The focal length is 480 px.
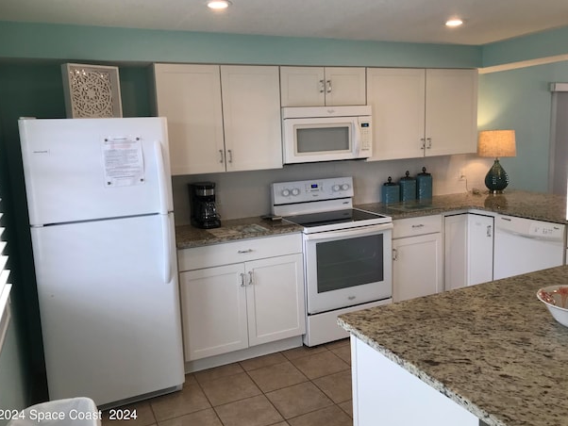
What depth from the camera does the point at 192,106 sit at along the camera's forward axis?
3.26m

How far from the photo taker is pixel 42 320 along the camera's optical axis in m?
2.61

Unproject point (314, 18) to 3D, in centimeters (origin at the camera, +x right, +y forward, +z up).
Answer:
(19, 295, 120)

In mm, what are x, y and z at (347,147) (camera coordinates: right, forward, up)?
(501, 3778, 516)

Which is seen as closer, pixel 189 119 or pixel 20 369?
pixel 20 369

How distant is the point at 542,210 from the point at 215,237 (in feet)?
7.84

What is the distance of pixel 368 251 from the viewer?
143 inches

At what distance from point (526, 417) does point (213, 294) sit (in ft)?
7.66

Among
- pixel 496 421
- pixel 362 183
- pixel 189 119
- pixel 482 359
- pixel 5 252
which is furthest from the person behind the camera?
pixel 362 183

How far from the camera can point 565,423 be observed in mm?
1061

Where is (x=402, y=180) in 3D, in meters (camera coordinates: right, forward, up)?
(1.07, 4.33, 0.29)

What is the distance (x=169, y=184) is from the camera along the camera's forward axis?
110 inches

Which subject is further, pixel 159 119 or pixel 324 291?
pixel 324 291

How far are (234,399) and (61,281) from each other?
1215 mm

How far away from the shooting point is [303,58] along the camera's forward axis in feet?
11.6

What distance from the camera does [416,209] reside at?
12.8 feet

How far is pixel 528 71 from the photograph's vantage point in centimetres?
512

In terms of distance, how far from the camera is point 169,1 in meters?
2.47

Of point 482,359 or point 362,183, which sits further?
point 362,183

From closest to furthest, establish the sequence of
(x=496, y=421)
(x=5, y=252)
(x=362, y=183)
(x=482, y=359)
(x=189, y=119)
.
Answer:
(x=496, y=421) → (x=482, y=359) → (x=5, y=252) → (x=189, y=119) → (x=362, y=183)

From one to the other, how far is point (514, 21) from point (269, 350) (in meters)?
2.84

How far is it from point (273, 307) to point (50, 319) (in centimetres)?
141

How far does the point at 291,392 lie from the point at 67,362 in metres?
1.30
